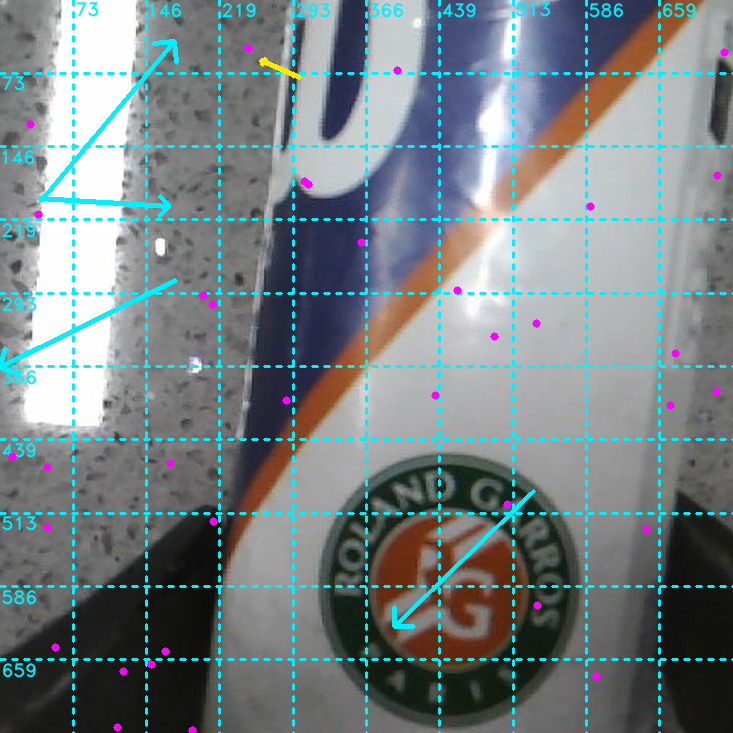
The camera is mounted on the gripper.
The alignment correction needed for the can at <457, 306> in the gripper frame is 0.1 centimetres right and 4.8 centimetres up.
